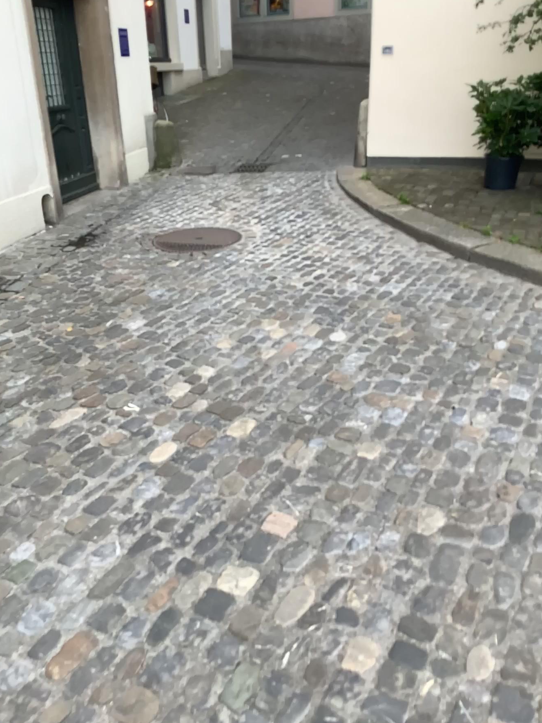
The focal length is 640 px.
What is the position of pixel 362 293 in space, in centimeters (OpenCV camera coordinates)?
(56, -41, 391)

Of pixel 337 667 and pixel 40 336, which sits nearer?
pixel 337 667

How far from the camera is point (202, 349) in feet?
10.8

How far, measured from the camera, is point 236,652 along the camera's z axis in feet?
5.46

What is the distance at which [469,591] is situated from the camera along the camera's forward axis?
5.95 feet

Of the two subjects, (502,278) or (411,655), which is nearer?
(411,655)

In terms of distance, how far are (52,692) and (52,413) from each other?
1382mm

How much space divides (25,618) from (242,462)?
908mm

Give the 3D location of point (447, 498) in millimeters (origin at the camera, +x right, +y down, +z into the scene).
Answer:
(596, 463, 2171)

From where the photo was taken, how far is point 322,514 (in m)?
2.13

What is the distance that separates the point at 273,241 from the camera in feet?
15.9

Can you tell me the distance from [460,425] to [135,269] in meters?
2.73

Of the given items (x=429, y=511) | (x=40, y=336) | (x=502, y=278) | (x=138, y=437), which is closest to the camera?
(x=429, y=511)

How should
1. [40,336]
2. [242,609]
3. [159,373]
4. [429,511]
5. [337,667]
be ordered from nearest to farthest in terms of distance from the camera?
[337,667], [242,609], [429,511], [159,373], [40,336]

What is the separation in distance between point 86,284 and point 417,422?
2589mm

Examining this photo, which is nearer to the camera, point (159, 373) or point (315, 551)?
point (315, 551)

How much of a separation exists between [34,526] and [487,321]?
2.53 metres

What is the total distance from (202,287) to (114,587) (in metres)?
2.49

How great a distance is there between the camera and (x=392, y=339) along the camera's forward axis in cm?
333

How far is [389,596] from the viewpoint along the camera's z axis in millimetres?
1810

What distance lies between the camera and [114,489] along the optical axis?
7.48 ft

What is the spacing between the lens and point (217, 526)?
2.09m

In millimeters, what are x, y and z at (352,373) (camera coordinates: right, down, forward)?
(384, 56, 3009)
